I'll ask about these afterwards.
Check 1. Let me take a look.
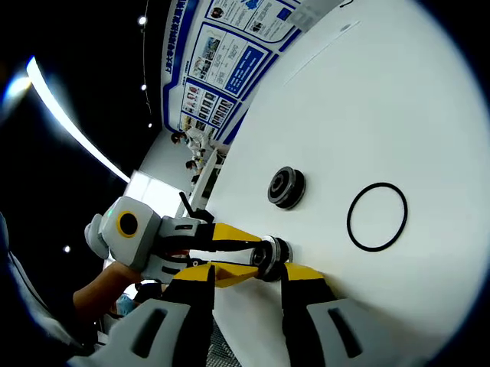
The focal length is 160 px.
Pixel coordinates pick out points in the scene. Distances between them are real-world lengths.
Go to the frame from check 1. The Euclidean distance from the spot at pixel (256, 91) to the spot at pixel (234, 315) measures 273 cm.
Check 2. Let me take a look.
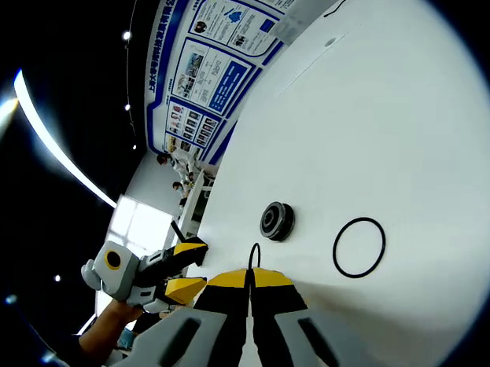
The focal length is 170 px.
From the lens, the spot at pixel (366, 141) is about 12 cm away.
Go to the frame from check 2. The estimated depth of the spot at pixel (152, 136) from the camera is 347 cm.
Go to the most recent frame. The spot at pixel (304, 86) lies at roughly 29 cm from the camera.
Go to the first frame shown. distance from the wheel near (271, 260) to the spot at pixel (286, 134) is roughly 20 cm
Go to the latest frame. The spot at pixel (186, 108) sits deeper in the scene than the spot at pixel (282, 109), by 228 cm.
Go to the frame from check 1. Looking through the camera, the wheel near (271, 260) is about 12 cm away.
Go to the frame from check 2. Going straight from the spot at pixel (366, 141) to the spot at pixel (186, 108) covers 306 cm.
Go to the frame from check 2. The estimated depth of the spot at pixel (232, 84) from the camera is 211 cm.
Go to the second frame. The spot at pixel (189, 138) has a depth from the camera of 334 cm.
